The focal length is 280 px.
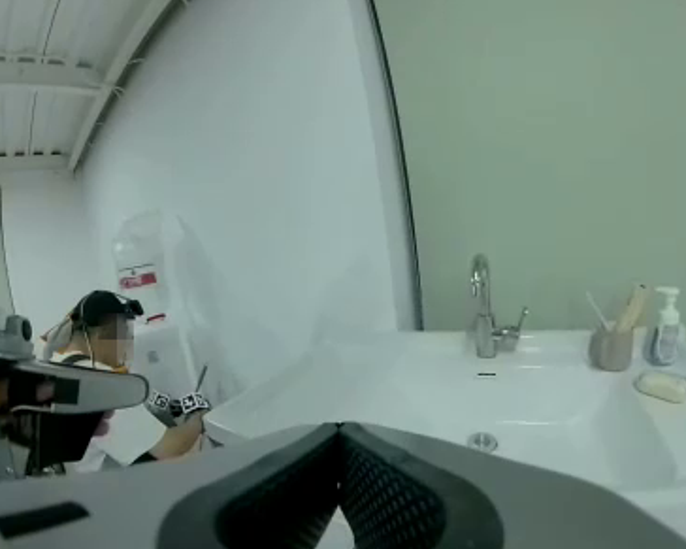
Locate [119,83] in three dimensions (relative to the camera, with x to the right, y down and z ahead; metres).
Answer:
(-1.781, -1.557, 1.708)

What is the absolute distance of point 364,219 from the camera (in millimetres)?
858

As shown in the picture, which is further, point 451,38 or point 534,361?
point 451,38

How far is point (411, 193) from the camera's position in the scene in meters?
0.902

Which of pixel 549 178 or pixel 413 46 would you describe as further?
pixel 413 46

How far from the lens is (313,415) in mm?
528

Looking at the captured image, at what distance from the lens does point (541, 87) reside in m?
0.643

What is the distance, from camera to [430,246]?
892 mm

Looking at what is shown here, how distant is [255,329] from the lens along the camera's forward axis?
120.3 centimetres

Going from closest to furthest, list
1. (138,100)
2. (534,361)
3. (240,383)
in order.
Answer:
(534,361) < (240,383) < (138,100)

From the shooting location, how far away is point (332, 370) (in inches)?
28.79

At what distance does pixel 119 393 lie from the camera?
0.177 m

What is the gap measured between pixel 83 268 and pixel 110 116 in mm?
2137

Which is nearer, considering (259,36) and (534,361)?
(534,361)

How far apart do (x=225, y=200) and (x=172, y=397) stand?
3.440 feet

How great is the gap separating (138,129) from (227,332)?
63.41 inches

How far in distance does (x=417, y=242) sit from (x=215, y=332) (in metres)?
1.086

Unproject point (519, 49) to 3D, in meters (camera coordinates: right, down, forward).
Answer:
(0.521, -0.677, 0.650)

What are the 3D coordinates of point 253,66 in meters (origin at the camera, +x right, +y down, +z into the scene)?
(-0.377, -0.887, 1.043)

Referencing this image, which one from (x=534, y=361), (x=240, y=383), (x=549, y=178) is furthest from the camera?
(x=240, y=383)

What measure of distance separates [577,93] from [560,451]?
0.911 meters

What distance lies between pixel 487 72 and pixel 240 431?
44.54 inches

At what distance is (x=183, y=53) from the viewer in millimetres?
1311
